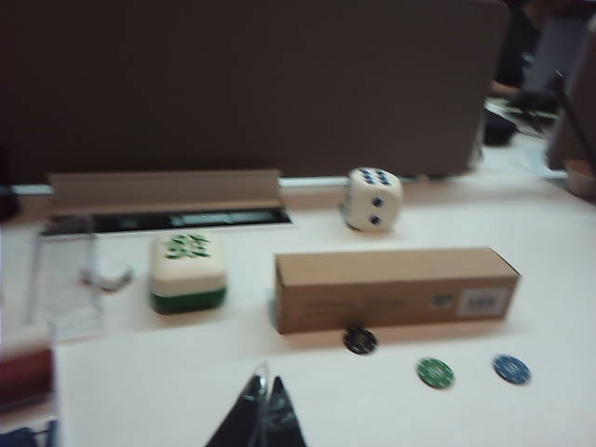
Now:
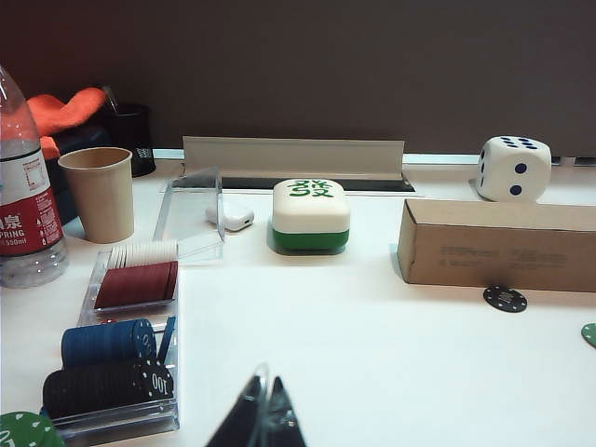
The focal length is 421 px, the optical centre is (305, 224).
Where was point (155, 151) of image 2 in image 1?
[16, 187]
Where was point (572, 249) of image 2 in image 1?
[409, 293]
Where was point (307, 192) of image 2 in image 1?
[183, 252]
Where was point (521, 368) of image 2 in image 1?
[367, 411]
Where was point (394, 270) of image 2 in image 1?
[269, 320]
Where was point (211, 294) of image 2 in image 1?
[91, 374]
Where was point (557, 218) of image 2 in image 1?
[398, 267]
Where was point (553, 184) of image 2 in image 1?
[409, 205]
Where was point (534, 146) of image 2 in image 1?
[387, 182]
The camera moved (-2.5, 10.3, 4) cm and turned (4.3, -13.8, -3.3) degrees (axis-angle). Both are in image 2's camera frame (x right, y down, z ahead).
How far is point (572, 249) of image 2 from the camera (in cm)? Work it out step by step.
Match in image 1: (409, 293)
Lens distortion: small
With the camera's turn undone = (409, 293) rotated by (-4.3, 13.8, 3.3) degrees = (523, 344)
Shift in y = 344 - 249 = 95 px
Pixels from centre = 344 - 224 = 120 px
Depth = (focal length × move down - pixels from centre × move ahead) / shift = (421 × 10.3 - 120 × 4) / 95 = (4336.3 - 480) / 95 = 3856.3 / 95 = 40.6 cm
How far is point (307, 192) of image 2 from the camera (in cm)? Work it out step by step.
Match in image 1: (183, 252)
Lens distortion: small
With the camera's turn undone = (183, 252) rotated by (-4.3, 13.8, 3.3) degrees = (285, 278)
Shift in y = 278 - 192 = 86 px
Pixels from centre = 278 - 224 = 54 px
Depth = (focal length × move down - pixels from centre × move ahead) / shift = (421 × 10.3 - 54 × 4) / 86 = (4336.3 - 216) / 86 = 4120.3 / 86 = 47.9 cm
